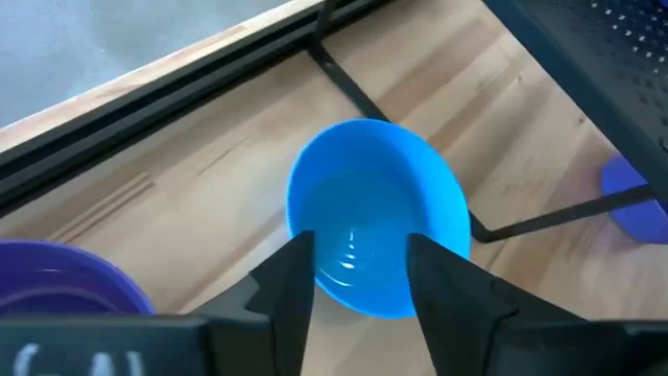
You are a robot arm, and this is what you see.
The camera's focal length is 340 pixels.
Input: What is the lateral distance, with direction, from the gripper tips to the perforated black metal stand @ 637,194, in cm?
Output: In the left-right direction, the perforated black metal stand @ 637,194 is displaced from the claw by 14 cm to the right.
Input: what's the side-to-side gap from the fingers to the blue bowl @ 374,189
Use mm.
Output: I need to move sideways to line up with the blue bowl @ 374,189, and the move is 16 mm to the right.
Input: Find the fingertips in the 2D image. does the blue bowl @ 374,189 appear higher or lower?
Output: The blue bowl @ 374,189 is higher in the 2D image.
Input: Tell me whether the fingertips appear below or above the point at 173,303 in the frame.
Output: In the frame, the fingertips are above the point at 173,303.
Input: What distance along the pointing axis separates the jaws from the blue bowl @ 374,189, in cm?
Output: Looking down the gripper's axis, the fingertips are behind the blue bowl @ 374,189 by 13 cm.
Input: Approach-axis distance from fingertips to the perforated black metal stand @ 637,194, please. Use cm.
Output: The fingertips would come level with the perforated black metal stand @ 637,194 after a forward move of 7 cm.
